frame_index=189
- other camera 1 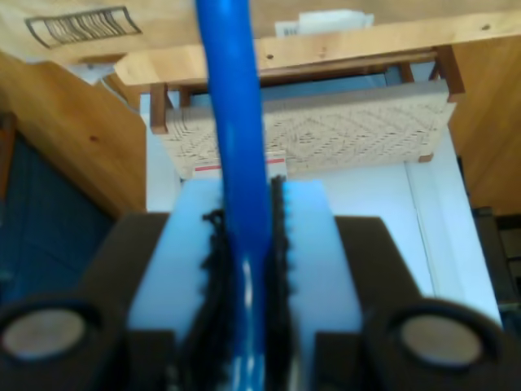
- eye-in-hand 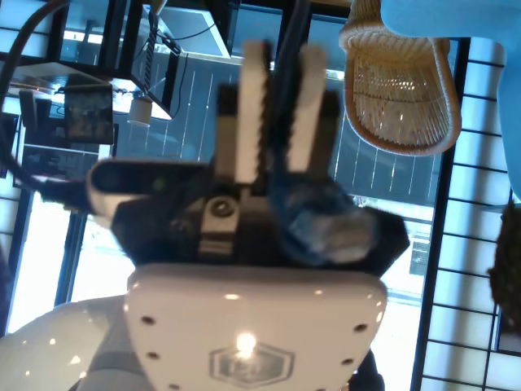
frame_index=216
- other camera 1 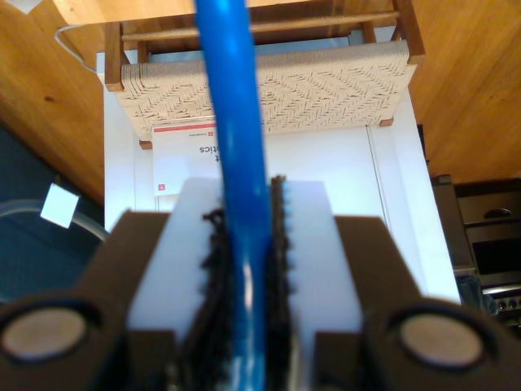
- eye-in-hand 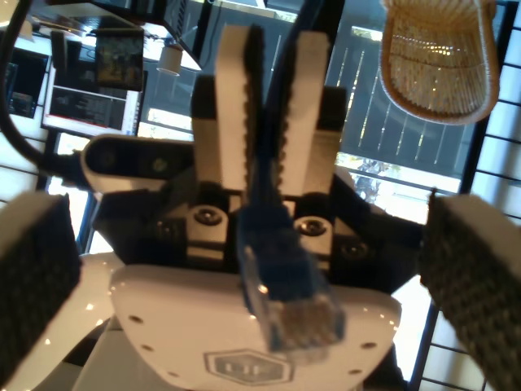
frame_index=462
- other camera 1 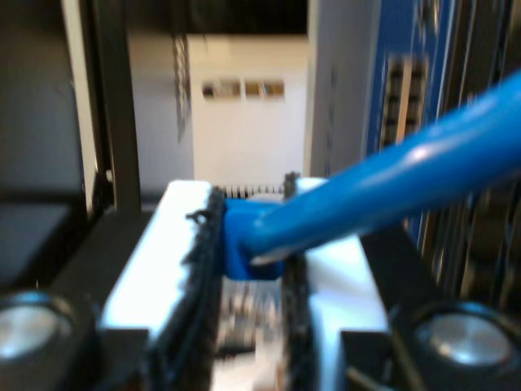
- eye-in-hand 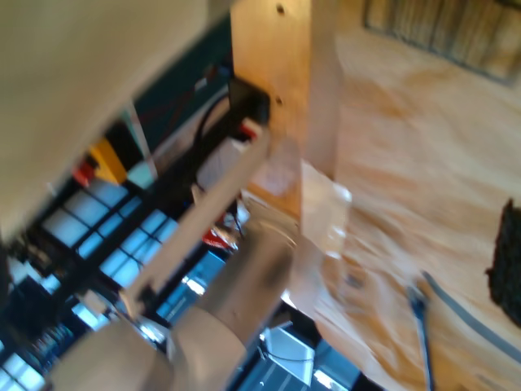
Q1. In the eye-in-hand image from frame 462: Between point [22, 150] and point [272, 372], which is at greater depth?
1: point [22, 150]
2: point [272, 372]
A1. 2: point [272, 372]

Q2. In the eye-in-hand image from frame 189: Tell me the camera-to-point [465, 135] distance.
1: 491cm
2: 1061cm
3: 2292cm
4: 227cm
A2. 4: 227cm

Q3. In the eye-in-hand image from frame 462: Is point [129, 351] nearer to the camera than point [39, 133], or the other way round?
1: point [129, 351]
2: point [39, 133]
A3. 2: point [39, 133]

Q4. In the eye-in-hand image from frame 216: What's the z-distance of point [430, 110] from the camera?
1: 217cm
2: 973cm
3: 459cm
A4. 1: 217cm

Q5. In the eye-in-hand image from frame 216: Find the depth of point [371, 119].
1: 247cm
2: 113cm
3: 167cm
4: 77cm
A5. 1: 247cm

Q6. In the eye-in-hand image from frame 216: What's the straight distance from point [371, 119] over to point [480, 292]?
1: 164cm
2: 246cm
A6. 2: 246cm

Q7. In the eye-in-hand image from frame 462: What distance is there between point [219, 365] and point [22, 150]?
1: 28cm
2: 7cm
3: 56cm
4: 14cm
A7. 3: 56cm

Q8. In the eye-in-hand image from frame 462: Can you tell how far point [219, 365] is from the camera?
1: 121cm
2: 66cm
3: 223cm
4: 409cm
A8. 2: 66cm

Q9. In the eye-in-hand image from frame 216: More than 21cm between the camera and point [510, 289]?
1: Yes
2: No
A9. 2: No

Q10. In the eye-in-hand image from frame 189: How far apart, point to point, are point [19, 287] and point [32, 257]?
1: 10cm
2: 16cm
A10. 2: 16cm

